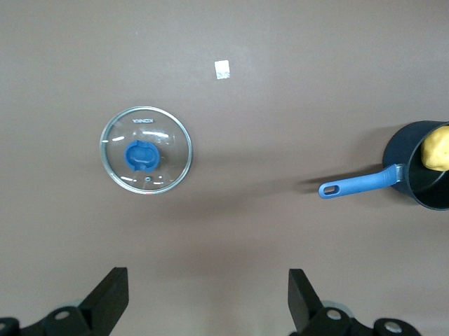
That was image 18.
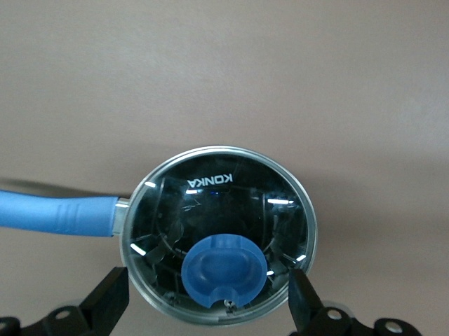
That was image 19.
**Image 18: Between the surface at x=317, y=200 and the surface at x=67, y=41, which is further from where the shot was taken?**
the surface at x=317, y=200

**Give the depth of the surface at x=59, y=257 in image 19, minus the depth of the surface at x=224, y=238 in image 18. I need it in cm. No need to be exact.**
-25 centimetres

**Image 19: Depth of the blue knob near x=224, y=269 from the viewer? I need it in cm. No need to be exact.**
approx. 19 centimetres

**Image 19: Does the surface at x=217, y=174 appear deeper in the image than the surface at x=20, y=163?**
no

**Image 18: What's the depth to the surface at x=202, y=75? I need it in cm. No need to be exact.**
approx. 50 centimetres

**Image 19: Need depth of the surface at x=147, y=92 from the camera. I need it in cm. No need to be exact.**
approx. 29 centimetres

